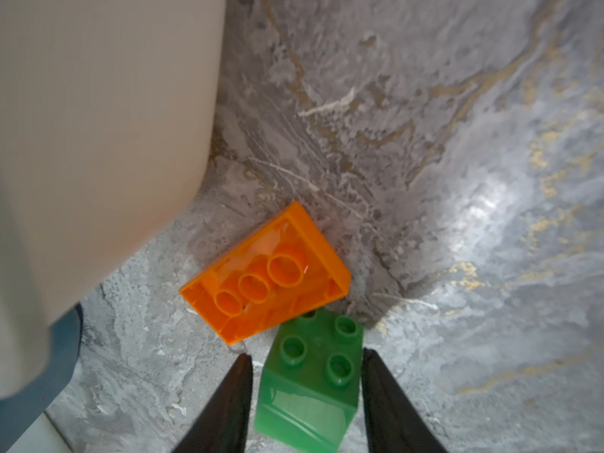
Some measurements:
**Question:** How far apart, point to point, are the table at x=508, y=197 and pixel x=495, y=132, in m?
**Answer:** approx. 0.017 meters

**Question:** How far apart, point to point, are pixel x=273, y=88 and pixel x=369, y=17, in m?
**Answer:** approx. 0.030 meters

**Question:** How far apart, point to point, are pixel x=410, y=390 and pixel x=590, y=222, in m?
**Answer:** approx. 0.088 meters

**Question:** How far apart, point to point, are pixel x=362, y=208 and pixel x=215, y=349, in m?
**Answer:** approx. 0.115 meters

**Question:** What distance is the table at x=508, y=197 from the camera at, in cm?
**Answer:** approx. 6.9 centimeters

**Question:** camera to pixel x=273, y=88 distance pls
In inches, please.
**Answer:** approx. 2.9 inches

